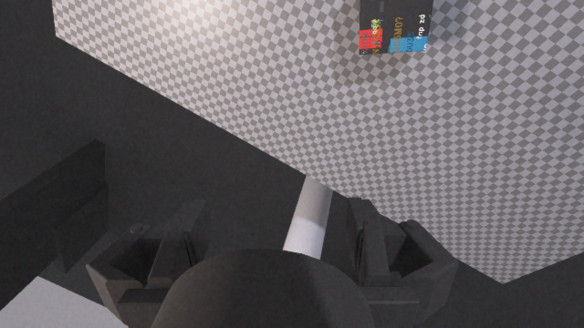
**Question:** Does the box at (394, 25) sit on the left-hand side of the gripper in this picture? Format: JSON
**Answer:** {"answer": false}

**Question:** Give the along-axis distance from the fingertip plane to the box. I need it in centimeters. Format: JSON
**Answer:** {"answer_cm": 14.6}

**Question:** Does the surface at (350, 147) lie on the left-hand or right-hand side of the gripper? Format: JSON
**Answer:** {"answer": "right"}

**Question:** From the hand camera, give the box's vertical offset from the gripper centerline. I need it in centimeters. Format: JSON Use signs: + is up.
**Answer:** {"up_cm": 8.5}

**Question:** Work out how much the end effector should move sideways and vertically to point at the surface at (495, 37). I need it in centimeters. Format: JSON Count right and up as positive.
**Answer:** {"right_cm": 18.5, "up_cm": 7.6}

**Question:** How far do you have to raise or lower the gripper, in its own frame, to point straight at the surface at (568, 35) in centimeters? Format: JSON Positive means up.
**Answer:** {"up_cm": 7.8}

**Question:** how far do I still have to push forward to be even with the surface at (568, 35)
I need it in centimeters. Format: JSON
**Answer:** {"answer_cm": 14.6}

**Question:** Please report the left/right offset of the surface at (568, 35) from the gripper. I need it in centimeters. Format: JSON Use signs: + is right.
**Answer:** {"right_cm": 23.6}

